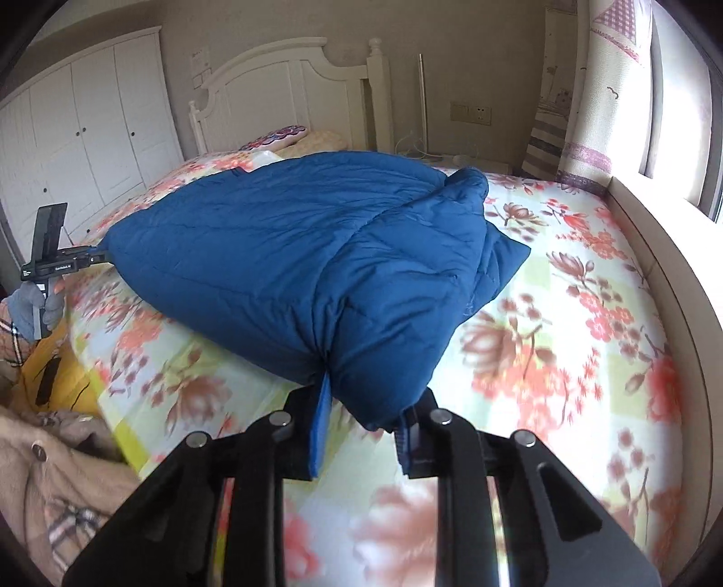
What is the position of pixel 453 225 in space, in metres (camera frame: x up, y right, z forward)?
(0.043, 0.056, 0.159)

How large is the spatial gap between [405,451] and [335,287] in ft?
0.231

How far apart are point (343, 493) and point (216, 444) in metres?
0.089

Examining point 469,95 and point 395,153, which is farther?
point 395,153

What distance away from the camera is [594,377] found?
0.145 m

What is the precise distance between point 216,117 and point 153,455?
2.013 metres

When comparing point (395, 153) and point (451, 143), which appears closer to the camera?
point (451, 143)

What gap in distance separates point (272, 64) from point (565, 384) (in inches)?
64.99

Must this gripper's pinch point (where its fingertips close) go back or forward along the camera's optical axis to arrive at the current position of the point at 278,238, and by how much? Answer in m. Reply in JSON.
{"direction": "forward", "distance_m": 0.026}

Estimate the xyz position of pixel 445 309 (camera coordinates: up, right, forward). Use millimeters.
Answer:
(-5, 35, 111)

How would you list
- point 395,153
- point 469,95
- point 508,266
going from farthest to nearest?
point 395,153 > point 469,95 > point 508,266

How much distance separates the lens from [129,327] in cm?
24.0

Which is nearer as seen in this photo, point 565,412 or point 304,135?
point 565,412

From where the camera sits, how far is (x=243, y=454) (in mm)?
60

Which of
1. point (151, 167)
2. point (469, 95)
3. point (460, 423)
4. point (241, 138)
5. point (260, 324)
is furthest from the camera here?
point (151, 167)

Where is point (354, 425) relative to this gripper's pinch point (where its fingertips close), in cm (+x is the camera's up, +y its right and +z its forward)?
(-4.0, -0.5, 2.5)

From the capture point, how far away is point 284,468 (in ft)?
0.213

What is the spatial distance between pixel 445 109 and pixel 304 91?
0.693 meters

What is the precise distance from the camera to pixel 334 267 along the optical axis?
12.4 cm

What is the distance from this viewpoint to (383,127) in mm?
1060

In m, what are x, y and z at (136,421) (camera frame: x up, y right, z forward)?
(-0.102, -0.183, 0.156)

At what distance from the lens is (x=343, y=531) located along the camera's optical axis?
0.349ft

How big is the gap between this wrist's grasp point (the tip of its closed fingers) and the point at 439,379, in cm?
6.6

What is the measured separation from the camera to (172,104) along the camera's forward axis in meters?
1.512

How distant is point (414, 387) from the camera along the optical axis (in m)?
0.091

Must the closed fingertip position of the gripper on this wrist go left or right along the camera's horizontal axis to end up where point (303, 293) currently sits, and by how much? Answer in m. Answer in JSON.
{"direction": "left", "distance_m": 0.026}

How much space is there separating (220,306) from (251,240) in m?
0.045
